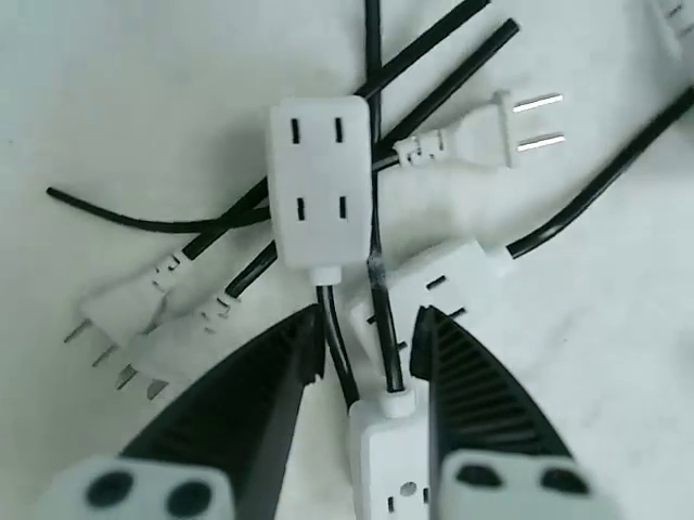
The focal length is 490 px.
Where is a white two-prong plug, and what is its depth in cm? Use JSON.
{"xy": [124, 309], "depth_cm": 16.9}
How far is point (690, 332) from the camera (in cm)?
17.8
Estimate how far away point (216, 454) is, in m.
0.082
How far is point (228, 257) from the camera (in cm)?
17.9
